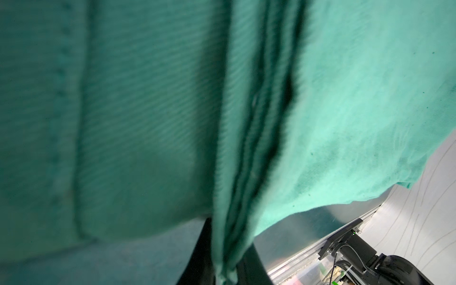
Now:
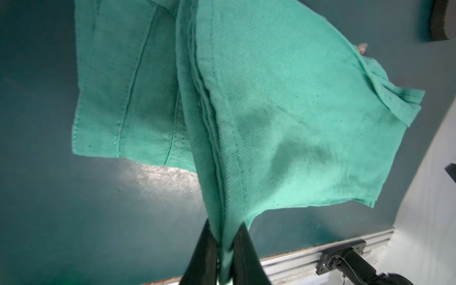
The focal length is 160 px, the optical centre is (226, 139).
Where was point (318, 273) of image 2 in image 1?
[320, 258]
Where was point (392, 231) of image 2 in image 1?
[380, 205]
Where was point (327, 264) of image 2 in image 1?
[330, 250]
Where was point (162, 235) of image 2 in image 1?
out of view
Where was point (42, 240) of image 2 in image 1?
out of view
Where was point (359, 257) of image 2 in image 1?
[358, 237]
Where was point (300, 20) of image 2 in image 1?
out of view
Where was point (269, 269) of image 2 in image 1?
[278, 272]
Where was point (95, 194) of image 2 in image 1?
out of view
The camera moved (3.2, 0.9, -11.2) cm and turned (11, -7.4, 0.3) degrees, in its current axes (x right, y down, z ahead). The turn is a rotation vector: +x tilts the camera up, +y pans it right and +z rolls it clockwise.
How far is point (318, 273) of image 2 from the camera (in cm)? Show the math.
Match in image 1: (320, 258)
Lens distortion: small, but non-square pixels can throw off triangulation
Depth by eye ≈ 39.2 cm
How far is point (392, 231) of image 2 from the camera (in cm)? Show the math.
Match in image 1: (380, 205)
Lens distortion: small, but non-square pixels can throw off triangulation
Depth by eye ≈ 52.8 cm
